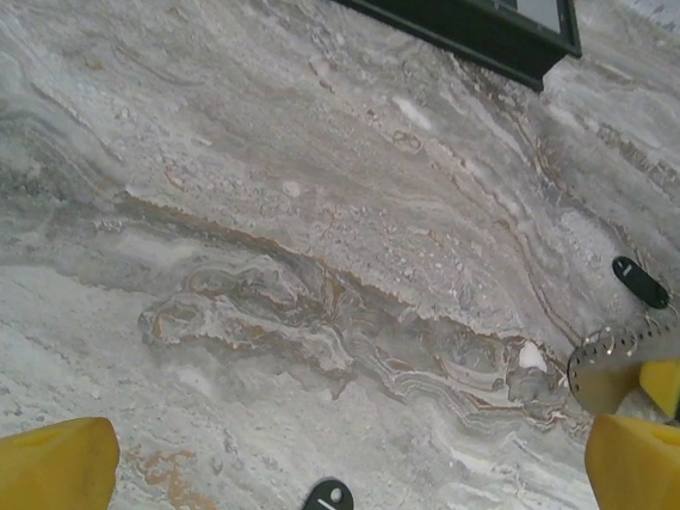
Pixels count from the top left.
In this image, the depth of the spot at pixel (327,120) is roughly 0.295 m.
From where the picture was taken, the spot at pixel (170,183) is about 0.241 m away.
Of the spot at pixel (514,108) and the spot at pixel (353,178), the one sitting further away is the spot at pixel (514,108).
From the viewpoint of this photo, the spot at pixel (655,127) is 0.447 m away.
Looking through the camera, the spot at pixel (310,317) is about 0.243 m away.
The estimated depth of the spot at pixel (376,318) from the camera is 0.258 m.
